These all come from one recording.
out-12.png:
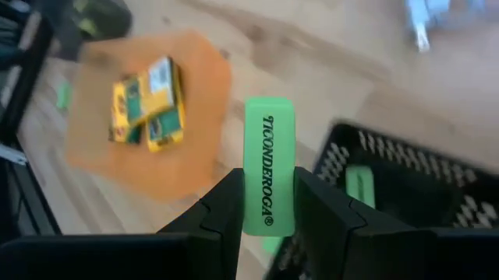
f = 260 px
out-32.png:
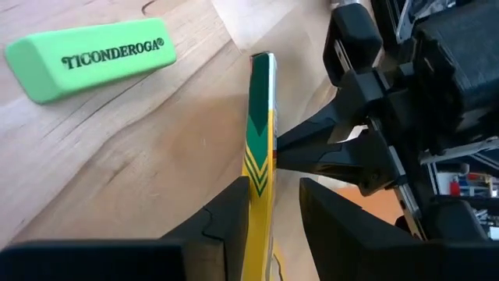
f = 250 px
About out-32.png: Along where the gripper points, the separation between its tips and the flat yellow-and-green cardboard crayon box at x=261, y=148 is 1 centimeter.
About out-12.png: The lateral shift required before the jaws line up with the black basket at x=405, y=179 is 12 centimeters right.
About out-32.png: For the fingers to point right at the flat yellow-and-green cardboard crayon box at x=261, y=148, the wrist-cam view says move up.
